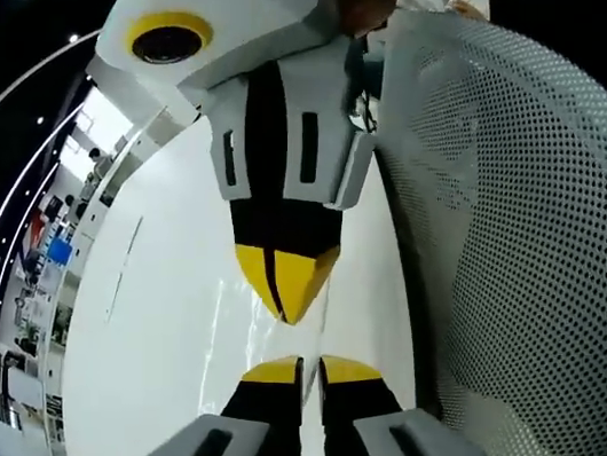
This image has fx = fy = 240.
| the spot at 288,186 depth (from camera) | 9.7 cm |
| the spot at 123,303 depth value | 38.5 cm |
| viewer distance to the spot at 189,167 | 53.9 cm |
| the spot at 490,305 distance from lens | 10.1 cm |
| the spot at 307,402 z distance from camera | 15.7 cm |
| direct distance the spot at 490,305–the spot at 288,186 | 12.6 cm |
